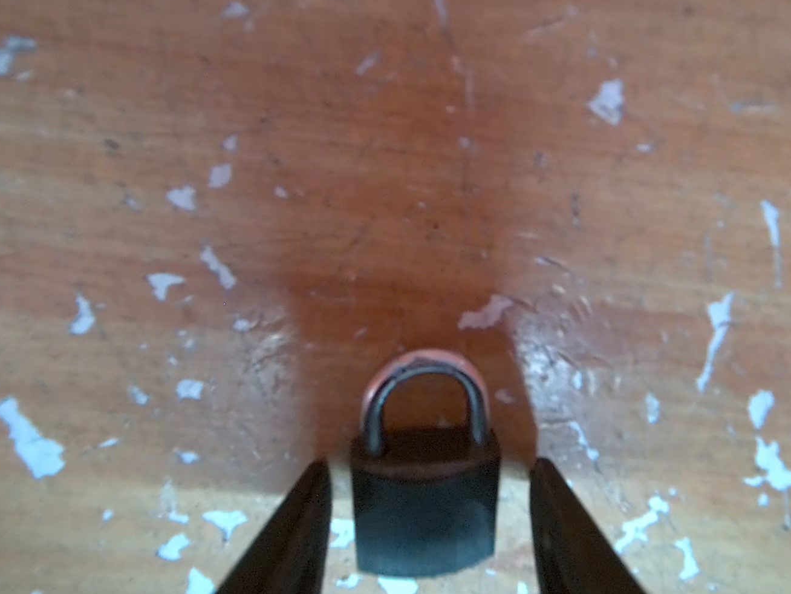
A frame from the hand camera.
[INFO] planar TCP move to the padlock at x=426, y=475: Right by 0.001 metres, up by 0.011 metres.
